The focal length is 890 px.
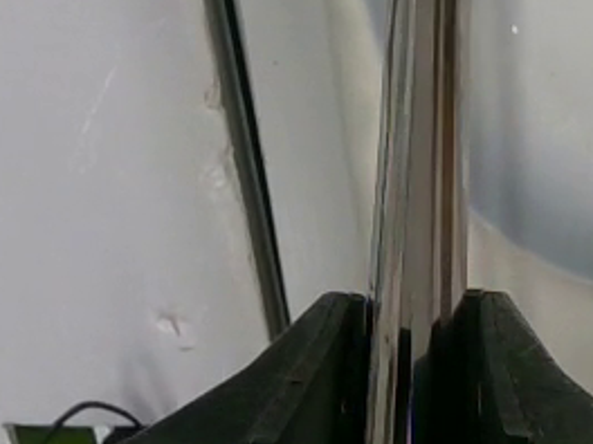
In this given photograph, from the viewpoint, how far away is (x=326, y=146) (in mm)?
323

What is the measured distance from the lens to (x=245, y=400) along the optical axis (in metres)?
0.10

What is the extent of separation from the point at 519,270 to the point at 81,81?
17.9cm

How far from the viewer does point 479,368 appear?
0.387 feet

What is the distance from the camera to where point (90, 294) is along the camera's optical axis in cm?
37.4

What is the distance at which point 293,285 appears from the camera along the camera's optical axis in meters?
0.34

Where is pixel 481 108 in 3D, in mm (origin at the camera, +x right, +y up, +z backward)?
(60, 37, -279)

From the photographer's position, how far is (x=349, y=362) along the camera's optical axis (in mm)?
135

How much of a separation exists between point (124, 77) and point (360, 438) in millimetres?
238

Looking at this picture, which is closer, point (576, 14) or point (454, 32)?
point (454, 32)

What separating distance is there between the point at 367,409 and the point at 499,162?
160 mm

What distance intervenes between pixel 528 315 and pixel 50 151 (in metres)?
0.20

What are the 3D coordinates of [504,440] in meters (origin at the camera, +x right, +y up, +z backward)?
(0.020, -0.021, -0.083)

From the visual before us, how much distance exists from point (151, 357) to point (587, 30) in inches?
8.45

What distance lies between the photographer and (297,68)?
31.8cm

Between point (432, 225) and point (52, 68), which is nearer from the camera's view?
point (432, 225)

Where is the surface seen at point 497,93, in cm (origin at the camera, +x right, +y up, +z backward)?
(6.5, 4.2, -27.9)

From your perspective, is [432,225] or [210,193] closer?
[432,225]

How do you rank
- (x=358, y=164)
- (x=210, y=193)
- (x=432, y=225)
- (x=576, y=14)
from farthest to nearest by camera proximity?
(x=210, y=193) > (x=358, y=164) > (x=576, y=14) > (x=432, y=225)

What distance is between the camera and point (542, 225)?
0.27m

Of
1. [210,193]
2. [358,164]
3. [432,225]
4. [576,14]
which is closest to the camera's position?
[432,225]

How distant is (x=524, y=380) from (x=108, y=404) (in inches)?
12.08

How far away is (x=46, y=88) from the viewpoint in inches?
13.99
